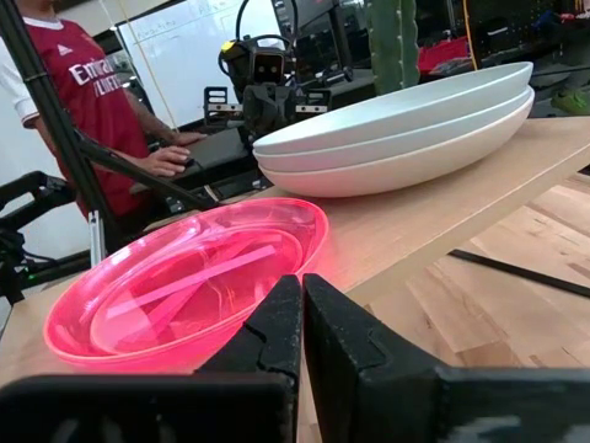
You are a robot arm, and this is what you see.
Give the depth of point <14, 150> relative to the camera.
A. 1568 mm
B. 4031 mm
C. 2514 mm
C

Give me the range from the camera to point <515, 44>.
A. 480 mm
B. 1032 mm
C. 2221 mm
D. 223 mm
C

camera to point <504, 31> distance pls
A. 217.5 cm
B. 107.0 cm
A

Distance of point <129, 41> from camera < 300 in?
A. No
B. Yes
B

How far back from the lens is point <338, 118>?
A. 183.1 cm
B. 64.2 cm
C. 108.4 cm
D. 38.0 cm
D

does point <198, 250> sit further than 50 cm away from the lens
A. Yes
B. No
B

